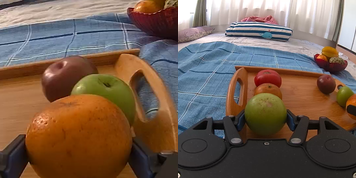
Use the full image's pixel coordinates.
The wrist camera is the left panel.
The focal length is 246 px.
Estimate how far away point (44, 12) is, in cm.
81.6
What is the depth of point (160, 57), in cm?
35.5
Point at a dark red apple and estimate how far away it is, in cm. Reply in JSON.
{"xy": [64, 76], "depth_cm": 25.8}
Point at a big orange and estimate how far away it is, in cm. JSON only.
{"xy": [79, 142], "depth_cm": 10.6}
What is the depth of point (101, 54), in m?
0.355
